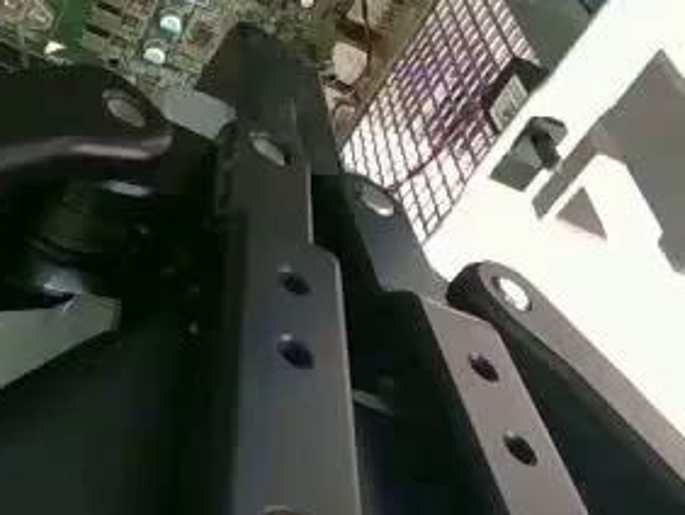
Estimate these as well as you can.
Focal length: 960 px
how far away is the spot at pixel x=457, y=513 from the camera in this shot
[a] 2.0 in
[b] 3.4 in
b
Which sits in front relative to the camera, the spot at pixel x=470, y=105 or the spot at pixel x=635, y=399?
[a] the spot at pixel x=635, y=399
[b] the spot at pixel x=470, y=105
a
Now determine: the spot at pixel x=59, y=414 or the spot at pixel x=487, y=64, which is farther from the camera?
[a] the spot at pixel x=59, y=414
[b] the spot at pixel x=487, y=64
b
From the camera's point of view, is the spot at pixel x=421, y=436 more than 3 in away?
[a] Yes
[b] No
a
